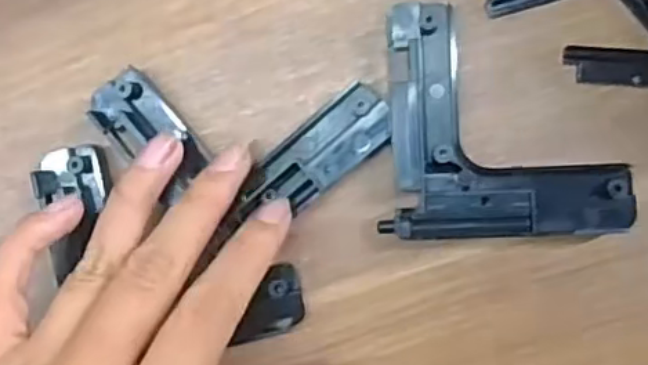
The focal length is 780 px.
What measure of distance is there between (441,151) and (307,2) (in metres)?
0.07

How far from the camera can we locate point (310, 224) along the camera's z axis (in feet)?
0.85

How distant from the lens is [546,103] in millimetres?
252

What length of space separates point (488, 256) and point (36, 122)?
160mm

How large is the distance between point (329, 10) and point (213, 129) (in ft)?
0.18

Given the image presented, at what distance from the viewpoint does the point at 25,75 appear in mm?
265

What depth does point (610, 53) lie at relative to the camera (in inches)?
9.79

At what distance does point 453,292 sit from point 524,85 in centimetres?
7.2

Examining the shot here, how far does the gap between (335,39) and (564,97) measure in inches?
3.02

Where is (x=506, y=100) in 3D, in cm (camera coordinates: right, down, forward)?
(6.0, -2.7, 25.4)

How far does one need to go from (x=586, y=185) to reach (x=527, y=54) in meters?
0.05

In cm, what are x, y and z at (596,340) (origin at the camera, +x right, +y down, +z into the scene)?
(8.7, 5.0, 25.0)

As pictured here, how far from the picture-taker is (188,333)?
210 mm

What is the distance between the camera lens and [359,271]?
26.0 cm

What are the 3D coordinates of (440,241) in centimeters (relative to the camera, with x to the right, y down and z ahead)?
(3.8, 1.9, 25.8)

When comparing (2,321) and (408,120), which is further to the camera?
(408,120)

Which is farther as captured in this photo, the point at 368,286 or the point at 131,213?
the point at 368,286

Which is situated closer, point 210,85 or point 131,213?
point 131,213

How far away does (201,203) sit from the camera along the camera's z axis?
0.23 meters

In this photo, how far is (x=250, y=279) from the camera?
221 mm

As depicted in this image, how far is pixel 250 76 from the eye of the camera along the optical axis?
25.9cm
